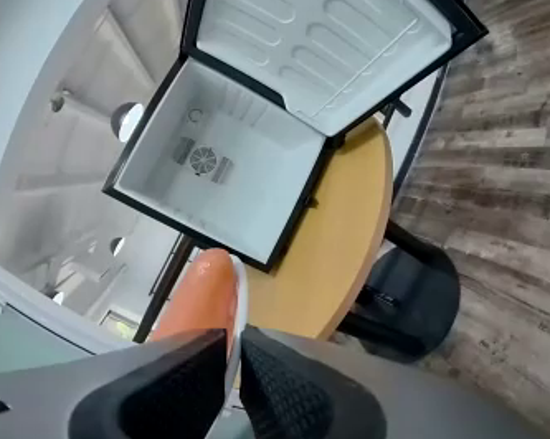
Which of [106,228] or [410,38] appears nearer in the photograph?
[410,38]

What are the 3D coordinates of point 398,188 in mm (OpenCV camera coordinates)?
(658, -154, 1267)

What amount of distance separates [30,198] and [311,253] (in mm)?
3396

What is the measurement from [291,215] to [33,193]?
3319mm

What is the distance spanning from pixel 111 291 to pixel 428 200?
161.46 inches

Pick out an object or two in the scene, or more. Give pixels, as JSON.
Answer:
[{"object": "sausage", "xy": [199, 292]}]

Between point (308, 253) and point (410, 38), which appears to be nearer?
point (410, 38)

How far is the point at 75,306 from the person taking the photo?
3.014m

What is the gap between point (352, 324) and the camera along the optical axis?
2.263 feet

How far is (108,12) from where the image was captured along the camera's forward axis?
5.920ft

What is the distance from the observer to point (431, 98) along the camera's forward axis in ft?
4.106

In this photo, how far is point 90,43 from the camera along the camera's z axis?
1863 mm

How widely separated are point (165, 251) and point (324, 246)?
139.10 inches

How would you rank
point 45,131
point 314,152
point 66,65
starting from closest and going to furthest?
point 314,152
point 66,65
point 45,131

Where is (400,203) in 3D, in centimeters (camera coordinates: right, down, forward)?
(63.7, -7.3, 121.8)

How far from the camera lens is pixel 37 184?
2141 mm

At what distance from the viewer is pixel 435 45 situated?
266 millimetres

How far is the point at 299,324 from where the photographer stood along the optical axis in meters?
0.402
